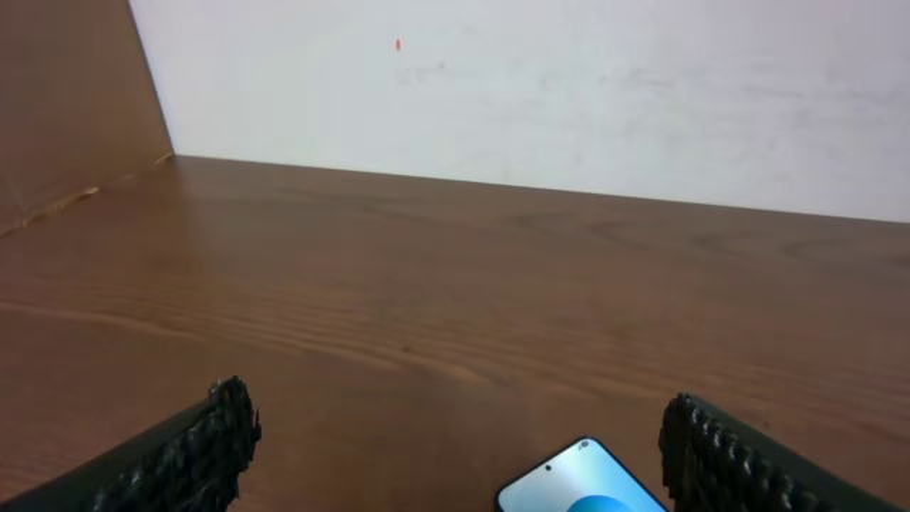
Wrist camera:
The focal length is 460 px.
How far in front of the end effector tip, along its axis, is the phone?
(A) 397 millimetres
(B) 199 millimetres
(C) 50 millimetres
(D) 100 millimetres
Answer: D
Determine the lateral and vertical displacement of the end effector required to align it with the phone in the gripper frame.
(A) left 66 millimetres and down 148 millimetres
(B) left 66 millimetres and up 148 millimetres
(C) right 66 millimetres and down 148 millimetres
(D) right 66 millimetres and up 148 millimetres
Answer: C
